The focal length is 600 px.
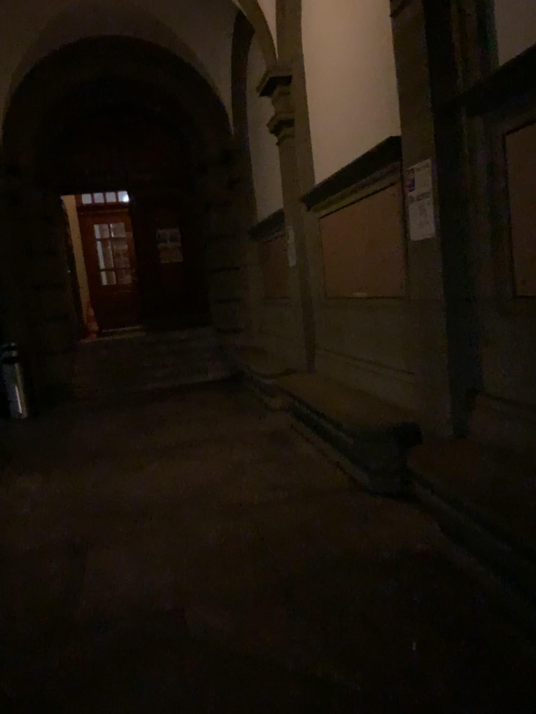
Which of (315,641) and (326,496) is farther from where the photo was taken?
(326,496)

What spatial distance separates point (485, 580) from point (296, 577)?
2.87ft

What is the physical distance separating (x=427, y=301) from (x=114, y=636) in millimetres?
2474

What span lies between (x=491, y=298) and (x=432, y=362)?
27.9 inches

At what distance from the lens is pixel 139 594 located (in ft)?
9.56

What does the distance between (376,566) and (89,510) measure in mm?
2181

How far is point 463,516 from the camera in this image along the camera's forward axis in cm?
262

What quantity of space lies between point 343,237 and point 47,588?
3.31 meters

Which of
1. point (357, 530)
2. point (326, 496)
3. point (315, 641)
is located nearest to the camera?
point (315, 641)

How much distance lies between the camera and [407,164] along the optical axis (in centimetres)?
341

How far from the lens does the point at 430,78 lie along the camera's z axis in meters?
3.14

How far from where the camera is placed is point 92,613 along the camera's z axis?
2791mm

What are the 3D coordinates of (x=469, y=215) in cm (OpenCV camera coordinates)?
(105, -70, 310)

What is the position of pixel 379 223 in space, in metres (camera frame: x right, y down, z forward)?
(0.83, -0.93, 4.38)

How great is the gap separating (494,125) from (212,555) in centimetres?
261

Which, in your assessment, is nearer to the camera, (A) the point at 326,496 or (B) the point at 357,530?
(B) the point at 357,530

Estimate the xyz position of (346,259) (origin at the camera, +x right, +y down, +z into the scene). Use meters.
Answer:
(0.65, -0.74, 4.90)

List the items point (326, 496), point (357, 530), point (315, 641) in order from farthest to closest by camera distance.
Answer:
point (326, 496)
point (357, 530)
point (315, 641)

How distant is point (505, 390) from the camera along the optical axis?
2.98 meters

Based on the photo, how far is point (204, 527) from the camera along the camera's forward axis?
3.64m

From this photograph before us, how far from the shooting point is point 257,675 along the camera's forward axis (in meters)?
2.22

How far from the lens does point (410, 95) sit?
3.28 metres
